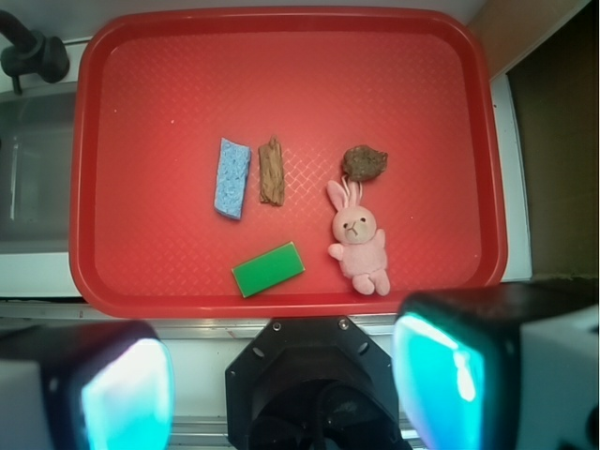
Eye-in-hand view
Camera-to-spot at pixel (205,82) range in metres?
0.31 m
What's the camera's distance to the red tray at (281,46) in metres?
0.32 m
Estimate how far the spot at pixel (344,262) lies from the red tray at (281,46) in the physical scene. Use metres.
0.23 m
